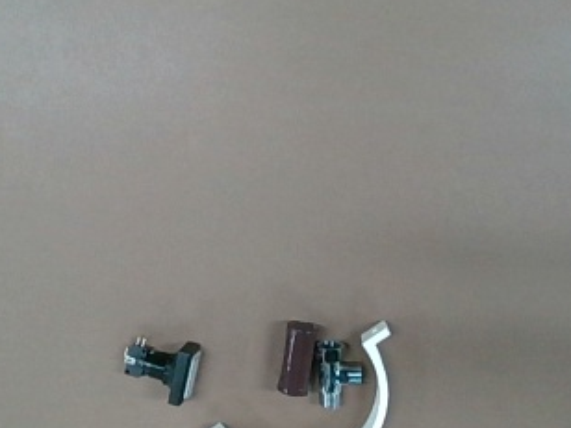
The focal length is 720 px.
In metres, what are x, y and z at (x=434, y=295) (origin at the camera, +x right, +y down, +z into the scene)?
(0.131, 0.073, 0.643)

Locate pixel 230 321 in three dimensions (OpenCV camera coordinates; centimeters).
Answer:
(-5.0, 9.6, 63.9)

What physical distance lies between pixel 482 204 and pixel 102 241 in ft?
1.096

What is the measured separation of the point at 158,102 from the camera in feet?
2.014

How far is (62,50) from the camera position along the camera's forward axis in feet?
1.986

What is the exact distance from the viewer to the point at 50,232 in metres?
0.623

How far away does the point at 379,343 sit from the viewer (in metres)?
0.646

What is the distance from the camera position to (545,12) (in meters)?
0.618

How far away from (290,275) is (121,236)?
0.152m

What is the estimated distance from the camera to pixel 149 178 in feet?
2.038

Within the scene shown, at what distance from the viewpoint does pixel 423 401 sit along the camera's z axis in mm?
654

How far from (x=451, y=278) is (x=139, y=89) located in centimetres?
31.8

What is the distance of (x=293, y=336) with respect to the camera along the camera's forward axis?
0.623m

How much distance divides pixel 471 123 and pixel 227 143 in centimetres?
21.0

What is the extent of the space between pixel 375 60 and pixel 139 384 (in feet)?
1.160

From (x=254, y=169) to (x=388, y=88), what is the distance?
5.24 inches

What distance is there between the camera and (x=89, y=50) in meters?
0.607

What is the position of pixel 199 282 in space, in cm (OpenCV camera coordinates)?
(-7.7, 6.1, 63.3)
